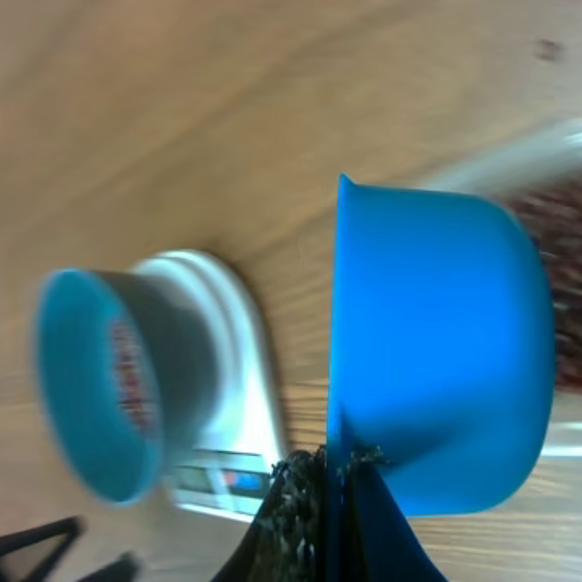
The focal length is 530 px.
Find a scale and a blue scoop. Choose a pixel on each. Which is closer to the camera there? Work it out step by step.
Scale: at (215, 479), depth ≈ 43.0 cm
Blue scoop: at (442, 371), depth ≈ 9.9 cm
Compare the depths: 9.9 < 43.0
Closer: blue scoop
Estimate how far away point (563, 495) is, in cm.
27.4
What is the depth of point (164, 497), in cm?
51.4
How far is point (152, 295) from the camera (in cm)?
35.4
